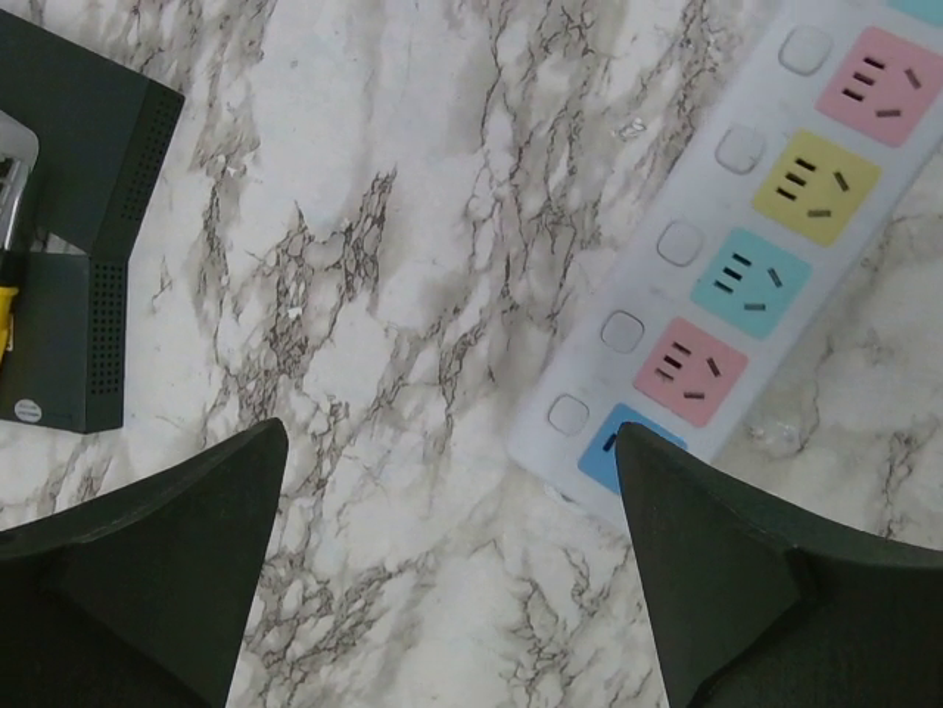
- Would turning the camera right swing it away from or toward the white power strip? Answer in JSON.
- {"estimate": "toward"}
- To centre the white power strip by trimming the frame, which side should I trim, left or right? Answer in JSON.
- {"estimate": "left"}
